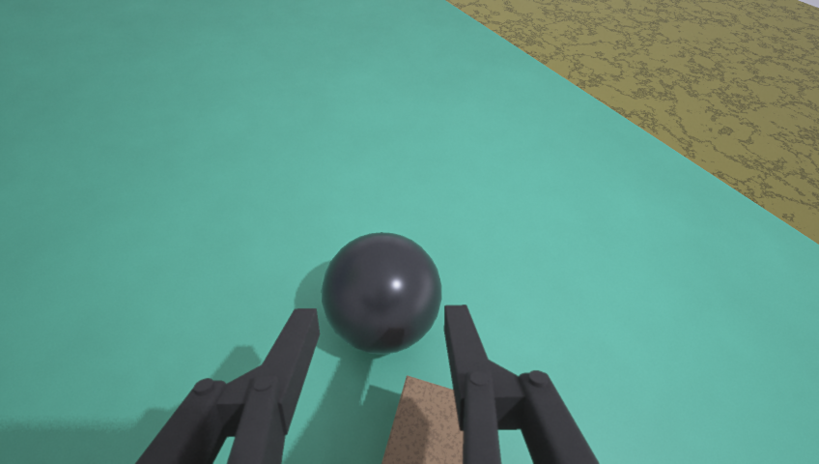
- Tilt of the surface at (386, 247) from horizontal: 13°
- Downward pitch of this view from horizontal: 52°
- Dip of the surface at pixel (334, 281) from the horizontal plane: 49°
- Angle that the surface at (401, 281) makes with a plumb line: 66°
